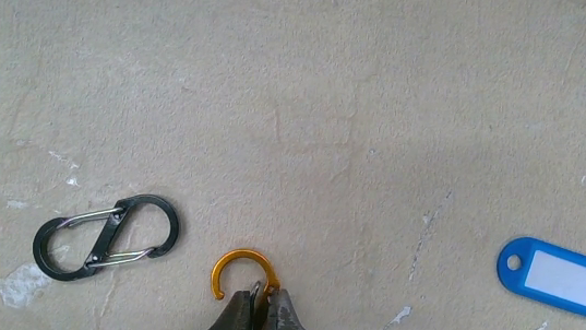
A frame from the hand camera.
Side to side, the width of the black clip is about 0.8 inches.
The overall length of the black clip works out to 2.0 inches.
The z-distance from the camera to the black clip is 5.8 inches.
